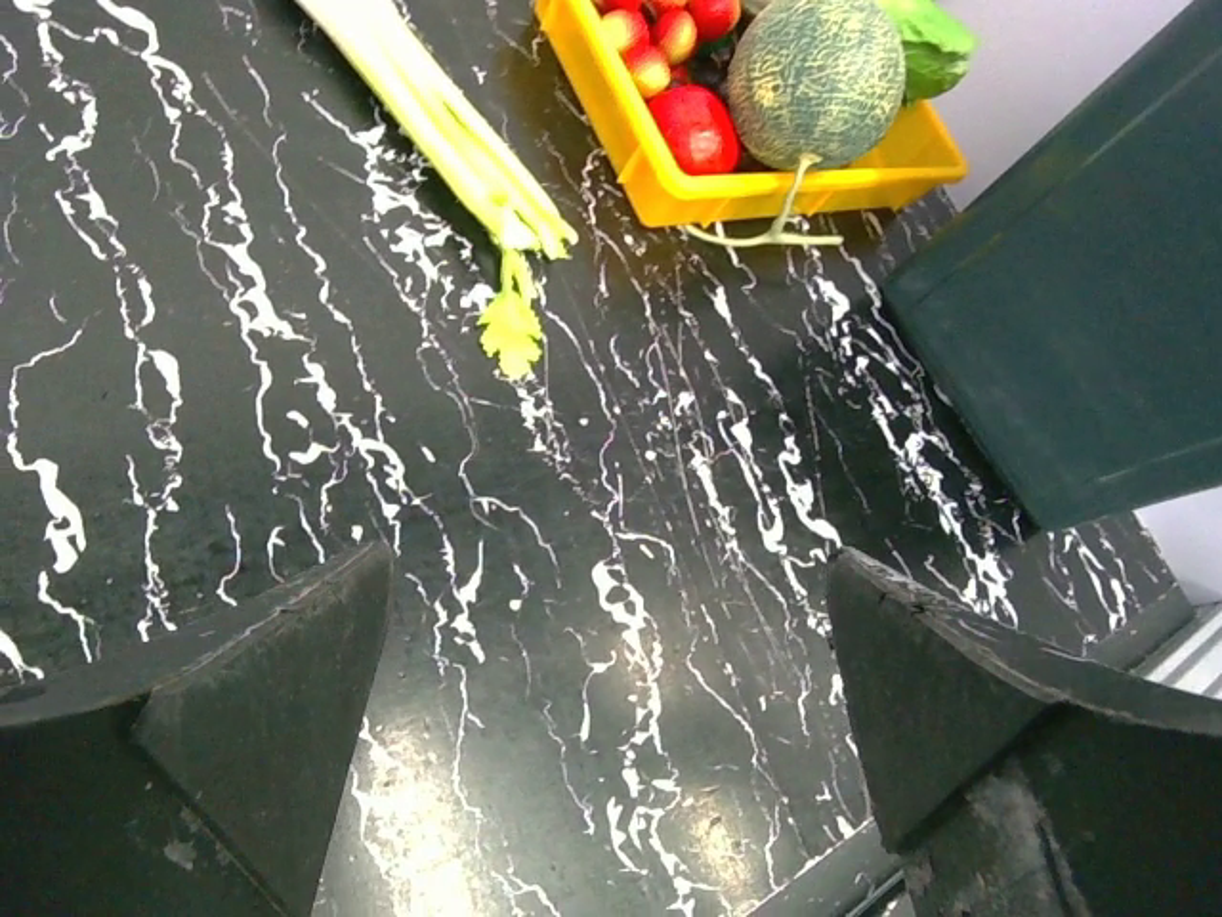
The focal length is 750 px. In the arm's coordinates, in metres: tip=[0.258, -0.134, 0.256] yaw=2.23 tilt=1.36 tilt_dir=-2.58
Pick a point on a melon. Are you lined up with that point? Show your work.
Melon: pixel (816, 67)
Where the gripper would land, going straight down: (381, 718)
Error right in the image ≈ 0.186 m
Error up in the image ≈ 0.391 m
Image right, in the arm's axes = (cos(yaw), sin(yaw)) = (cos(2.23), sin(2.23)) = (-0.612, 0.790)
Image up, in the arm's axes = (-sin(yaw), cos(yaw)) = (-0.790, -0.612)
Move = error right * image right + error up * image up = 0.186 * (-0.612, 0.790) + 0.391 * (-0.790, -0.612) = (-0.423, -0.092) m
New position = tip + move = (0.258, -0.134) + (-0.423, -0.092) = (-0.165, -0.226) m
Length of the move = sqrt((-0.423)^2 + (-0.092)^2) = 0.433 m
Lined up (within 0.02 m)? 0.433 >= 0.02, so no
